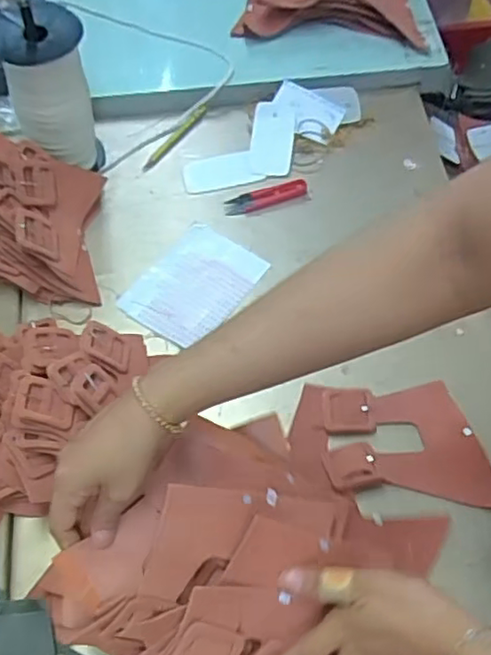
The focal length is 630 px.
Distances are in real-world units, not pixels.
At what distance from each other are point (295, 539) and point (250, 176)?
1.674 ft

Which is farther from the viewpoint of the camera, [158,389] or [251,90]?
[251,90]

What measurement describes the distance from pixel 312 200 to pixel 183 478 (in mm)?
449

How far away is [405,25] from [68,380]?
2.238 feet

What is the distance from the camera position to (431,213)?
37.0 cm

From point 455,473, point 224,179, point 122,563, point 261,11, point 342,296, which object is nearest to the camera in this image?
point 342,296

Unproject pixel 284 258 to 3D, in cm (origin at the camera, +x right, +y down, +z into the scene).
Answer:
(4.3, -7.4, 74.8)

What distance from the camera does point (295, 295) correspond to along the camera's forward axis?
0.395 m

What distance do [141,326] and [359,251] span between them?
0.367 m

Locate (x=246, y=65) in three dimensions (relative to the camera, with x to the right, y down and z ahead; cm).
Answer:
(-0.2, -33.5, 89.6)

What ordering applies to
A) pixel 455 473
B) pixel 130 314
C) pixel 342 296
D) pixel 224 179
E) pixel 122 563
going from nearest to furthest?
pixel 342 296
pixel 122 563
pixel 455 473
pixel 130 314
pixel 224 179

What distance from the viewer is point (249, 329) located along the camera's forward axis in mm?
404

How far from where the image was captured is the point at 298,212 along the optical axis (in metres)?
0.788

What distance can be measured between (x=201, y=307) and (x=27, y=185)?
226 millimetres

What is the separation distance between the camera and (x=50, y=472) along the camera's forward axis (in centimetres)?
56.0

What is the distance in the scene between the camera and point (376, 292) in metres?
0.385

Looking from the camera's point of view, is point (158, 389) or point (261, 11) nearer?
point (158, 389)

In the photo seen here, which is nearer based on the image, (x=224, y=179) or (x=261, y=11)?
(x=224, y=179)

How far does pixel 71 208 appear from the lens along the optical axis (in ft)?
2.467

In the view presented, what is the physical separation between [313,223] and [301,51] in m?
0.280

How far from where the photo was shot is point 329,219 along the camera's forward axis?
0.778 metres

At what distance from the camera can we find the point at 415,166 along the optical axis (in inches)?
32.48

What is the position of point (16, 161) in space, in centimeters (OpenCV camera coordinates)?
(-24.8, -17.4, 70.0)
